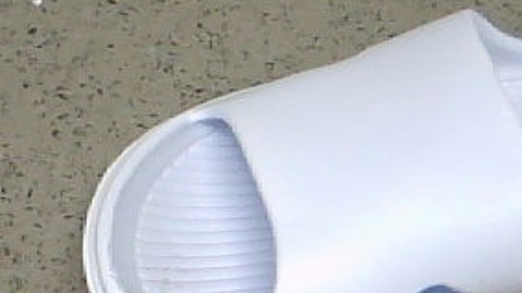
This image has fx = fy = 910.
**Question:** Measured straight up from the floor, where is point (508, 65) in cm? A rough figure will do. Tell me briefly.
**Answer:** It's 4 centimetres up.

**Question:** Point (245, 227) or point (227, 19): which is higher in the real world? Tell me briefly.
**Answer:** It's point (245, 227).

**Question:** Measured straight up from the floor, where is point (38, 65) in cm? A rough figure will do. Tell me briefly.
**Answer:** Its height is 0 centimetres.

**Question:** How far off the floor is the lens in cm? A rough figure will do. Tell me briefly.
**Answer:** The camera is at 25 centimetres.

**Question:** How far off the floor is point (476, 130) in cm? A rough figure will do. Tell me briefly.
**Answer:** It's 6 centimetres up.

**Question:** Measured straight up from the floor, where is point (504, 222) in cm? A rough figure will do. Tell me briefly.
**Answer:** It's 5 centimetres up.

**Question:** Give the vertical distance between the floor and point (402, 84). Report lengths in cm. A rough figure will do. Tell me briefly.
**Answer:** Its height is 5 centimetres.

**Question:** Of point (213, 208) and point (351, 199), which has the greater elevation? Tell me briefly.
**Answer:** Point (351, 199) is higher.

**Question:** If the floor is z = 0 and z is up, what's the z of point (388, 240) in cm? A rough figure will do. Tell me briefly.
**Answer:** It's 5 centimetres up.

